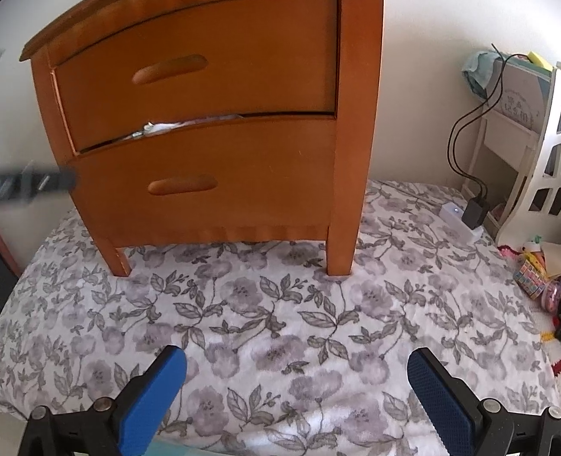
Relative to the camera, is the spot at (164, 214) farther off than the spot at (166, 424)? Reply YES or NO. YES
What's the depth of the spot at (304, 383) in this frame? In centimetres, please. 29.5cm
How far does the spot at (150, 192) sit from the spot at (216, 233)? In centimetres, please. 11.7cm
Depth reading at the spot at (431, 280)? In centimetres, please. 41.1cm
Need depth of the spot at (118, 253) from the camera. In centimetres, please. 42.8cm
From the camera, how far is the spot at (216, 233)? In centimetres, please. 39.2cm
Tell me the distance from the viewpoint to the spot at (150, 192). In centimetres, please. 32.8cm
